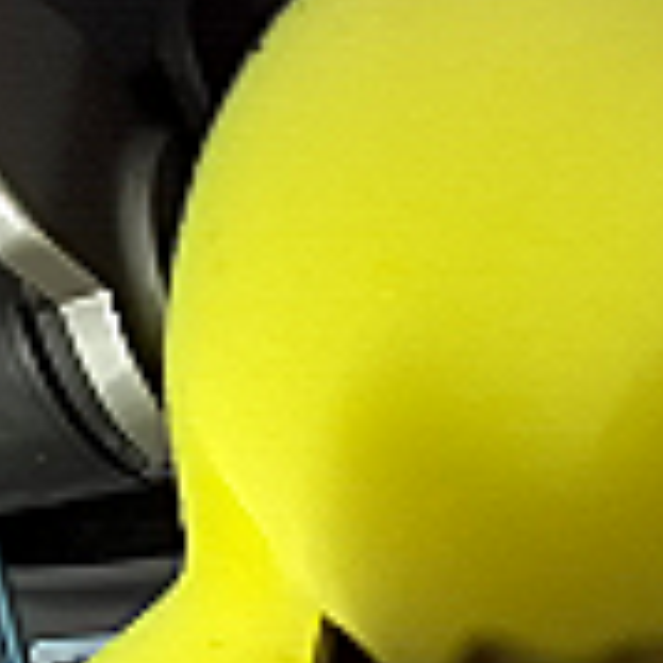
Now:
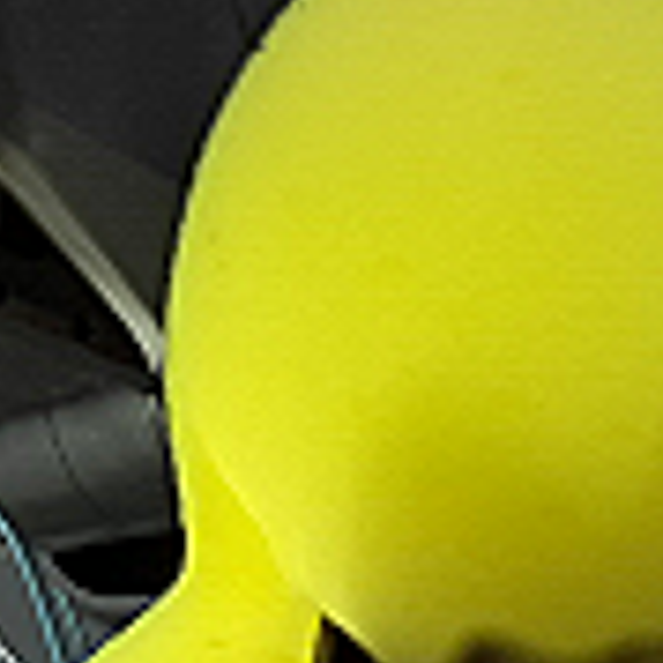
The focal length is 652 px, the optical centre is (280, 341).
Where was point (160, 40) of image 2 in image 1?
out of view
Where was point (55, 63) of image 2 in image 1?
out of view
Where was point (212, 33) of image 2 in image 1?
out of view
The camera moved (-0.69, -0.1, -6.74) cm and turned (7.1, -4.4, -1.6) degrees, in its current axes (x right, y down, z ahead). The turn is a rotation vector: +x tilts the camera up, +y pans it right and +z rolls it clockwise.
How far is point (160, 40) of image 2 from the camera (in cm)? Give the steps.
Same point in image 1: out of view, so can't triangulate
Estimated depth ≈ 35.0 cm
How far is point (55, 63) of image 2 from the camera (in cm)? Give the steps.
Same point in image 1: out of view, so can't triangulate
Estimated depth ≈ 38.3 cm
